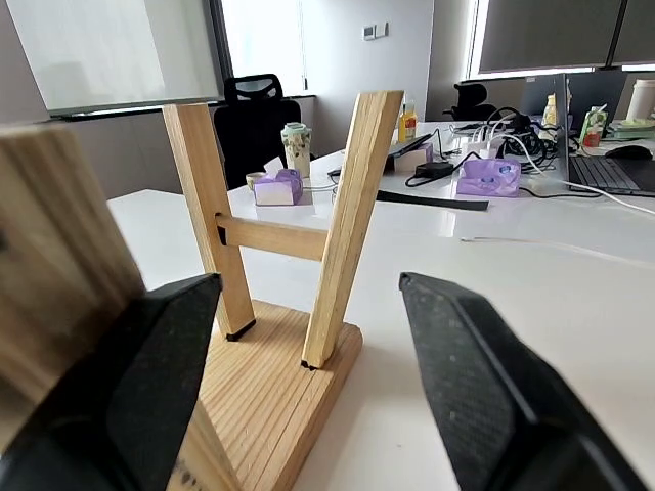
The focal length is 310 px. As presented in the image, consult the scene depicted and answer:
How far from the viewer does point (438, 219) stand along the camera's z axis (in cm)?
59.2

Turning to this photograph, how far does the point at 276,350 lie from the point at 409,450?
0.126 meters

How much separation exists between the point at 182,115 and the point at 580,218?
0.640 meters

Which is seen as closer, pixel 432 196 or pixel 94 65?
pixel 432 196

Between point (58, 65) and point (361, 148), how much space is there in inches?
65.55

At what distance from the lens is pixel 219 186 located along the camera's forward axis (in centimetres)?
25.5

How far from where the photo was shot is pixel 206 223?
252 millimetres

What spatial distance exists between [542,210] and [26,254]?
715 mm

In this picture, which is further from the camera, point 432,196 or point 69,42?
point 69,42

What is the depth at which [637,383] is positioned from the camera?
248 millimetres

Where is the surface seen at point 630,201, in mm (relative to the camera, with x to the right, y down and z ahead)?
(598, -120, 592)

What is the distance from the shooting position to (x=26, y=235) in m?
0.062

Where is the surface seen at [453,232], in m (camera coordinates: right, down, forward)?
(0.229, -0.053, 0.530)

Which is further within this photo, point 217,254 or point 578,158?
point 578,158

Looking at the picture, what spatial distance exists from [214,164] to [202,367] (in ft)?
0.656

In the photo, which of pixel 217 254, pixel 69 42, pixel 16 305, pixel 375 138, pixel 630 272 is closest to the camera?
pixel 16 305

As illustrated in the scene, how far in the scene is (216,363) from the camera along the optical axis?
0.874 ft

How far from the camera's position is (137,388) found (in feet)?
0.200

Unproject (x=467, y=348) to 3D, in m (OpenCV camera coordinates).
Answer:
(0.030, 0.017, 0.064)

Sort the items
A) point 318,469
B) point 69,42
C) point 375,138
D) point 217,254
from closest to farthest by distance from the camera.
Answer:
1. point 375,138
2. point 318,469
3. point 217,254
4. point 69,42

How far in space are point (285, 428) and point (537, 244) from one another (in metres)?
0.459

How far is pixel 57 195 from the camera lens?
6.6cm

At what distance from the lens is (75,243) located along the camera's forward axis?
68 mm
